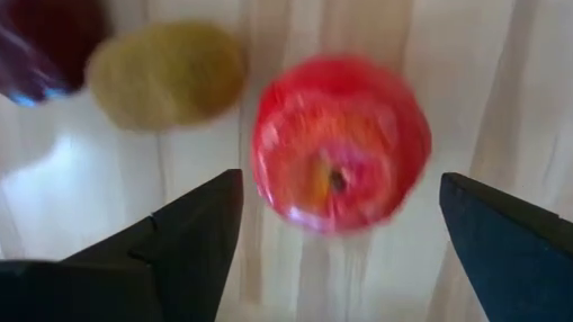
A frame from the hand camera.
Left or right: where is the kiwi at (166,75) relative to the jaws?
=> left
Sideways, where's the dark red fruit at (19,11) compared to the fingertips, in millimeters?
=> left by 137 millimeters
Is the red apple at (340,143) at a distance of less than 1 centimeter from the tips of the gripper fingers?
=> no
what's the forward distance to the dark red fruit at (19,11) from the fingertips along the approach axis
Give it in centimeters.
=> 6.8 centimeters
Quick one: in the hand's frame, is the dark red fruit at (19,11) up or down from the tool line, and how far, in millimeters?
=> up by 47 millimeters
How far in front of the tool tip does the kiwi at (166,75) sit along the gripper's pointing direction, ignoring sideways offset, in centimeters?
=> 5.8 centimeters
